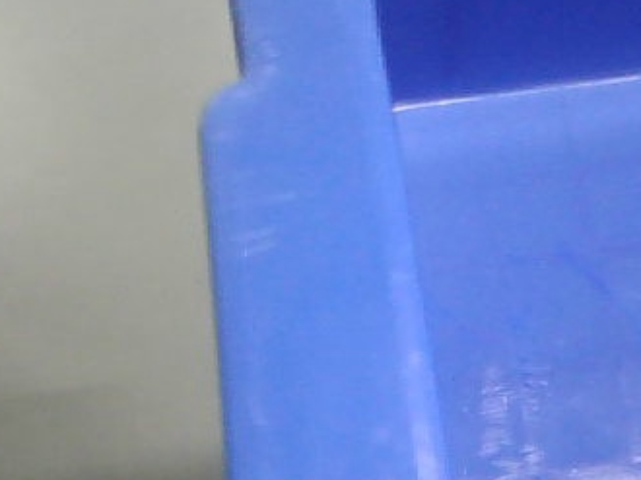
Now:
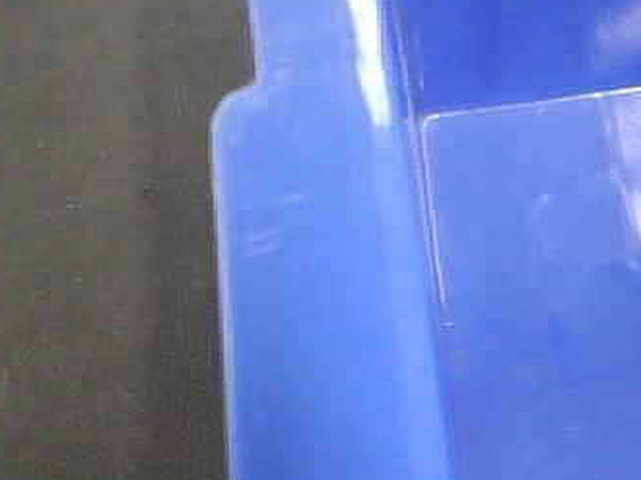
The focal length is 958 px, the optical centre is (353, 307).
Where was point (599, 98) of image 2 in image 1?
[571, 86]
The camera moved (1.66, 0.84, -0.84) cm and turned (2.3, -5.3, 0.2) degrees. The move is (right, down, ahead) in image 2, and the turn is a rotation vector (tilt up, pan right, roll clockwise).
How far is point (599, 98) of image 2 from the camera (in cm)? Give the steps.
Match in image 1: (571, 86)
Lens distortion: small
Without the rotation = (571, 86) rotated by (-2.3, 5.3, -0.2) degrees = (663, 120)
Parallax in x = 663 - 599 = 64 px
Pixels from centre = 663 - 353 = 310 px
Depth = (focal length · move right - pixels from centre · move ahead) / parallax = (958 · 1.66 - 310 · (-0.84)) / 64 = (1590.28 - (-260.4)) / 64 = 1850.68 / 64 = 28.9 cm
